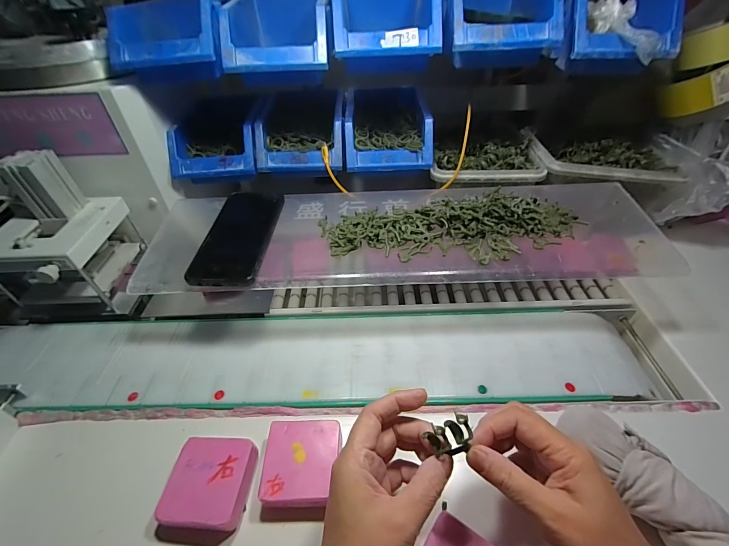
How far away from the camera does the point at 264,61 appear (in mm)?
398

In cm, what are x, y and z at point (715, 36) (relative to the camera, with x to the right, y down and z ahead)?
(43.8, -29.6, 43.0)

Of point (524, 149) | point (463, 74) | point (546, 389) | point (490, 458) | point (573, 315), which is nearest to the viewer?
point (490, 458)

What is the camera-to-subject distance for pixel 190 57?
15.45 inches

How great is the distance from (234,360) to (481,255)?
0.309 meters

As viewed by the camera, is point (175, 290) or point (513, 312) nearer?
point (175, 290)

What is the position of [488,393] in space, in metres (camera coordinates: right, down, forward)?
(0.133, 0.129, 0.370)

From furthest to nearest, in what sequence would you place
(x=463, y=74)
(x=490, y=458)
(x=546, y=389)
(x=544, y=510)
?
(x=463, y=74)
(x=546, y=389)
(x=490, y=458)
(x=544, y=510)

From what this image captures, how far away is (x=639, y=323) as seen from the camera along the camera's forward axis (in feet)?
1.471

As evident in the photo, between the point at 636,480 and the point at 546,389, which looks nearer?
the point at 636,480

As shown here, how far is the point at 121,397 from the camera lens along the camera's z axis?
375 millimetres

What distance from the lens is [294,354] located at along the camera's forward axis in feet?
1.340

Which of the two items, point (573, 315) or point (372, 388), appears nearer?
point (372, 388)

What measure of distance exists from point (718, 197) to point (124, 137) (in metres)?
0.792

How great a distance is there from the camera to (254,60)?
1.307 ft

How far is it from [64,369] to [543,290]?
24.13 inches

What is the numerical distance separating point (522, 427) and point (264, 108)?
523 mm

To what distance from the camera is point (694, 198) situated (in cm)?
47.3

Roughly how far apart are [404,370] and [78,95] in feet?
1.663

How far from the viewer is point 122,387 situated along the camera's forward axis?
383mm

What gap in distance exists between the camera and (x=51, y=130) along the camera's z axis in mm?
439

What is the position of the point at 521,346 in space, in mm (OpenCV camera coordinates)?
(183, 86, 401)

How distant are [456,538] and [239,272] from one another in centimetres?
30.7
